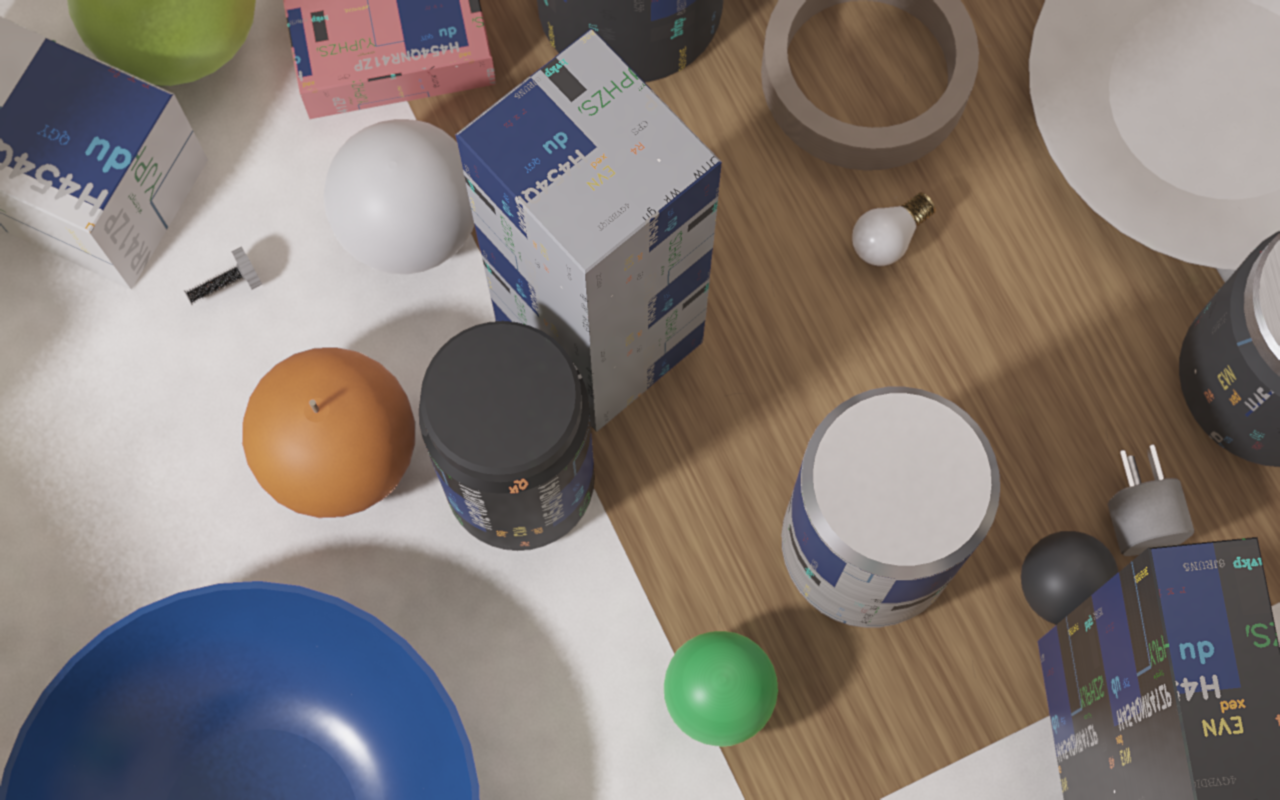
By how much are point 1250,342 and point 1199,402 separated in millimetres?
65

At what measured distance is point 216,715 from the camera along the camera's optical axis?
785mm

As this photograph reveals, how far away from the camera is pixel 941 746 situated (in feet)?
2.582

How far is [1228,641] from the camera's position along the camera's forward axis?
2.023 feet

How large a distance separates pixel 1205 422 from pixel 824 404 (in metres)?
0.162

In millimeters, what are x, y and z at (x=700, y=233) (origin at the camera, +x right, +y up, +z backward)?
(22, 61, -702)

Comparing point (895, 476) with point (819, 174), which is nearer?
point (895, 476)

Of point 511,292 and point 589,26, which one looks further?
point 589,26

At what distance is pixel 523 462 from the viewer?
692 millimetres

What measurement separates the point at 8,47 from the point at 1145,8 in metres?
0.506

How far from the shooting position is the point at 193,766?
780 mm

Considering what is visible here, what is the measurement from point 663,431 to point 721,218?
103 millimetres

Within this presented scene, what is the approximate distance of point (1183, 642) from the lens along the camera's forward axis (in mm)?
616

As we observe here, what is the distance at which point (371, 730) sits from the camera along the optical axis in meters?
0.778

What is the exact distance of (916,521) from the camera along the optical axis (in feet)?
2.302

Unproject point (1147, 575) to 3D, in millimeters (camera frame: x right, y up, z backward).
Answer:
(168, -58, -630)

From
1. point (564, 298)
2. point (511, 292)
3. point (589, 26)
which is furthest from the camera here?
point (589, 26)
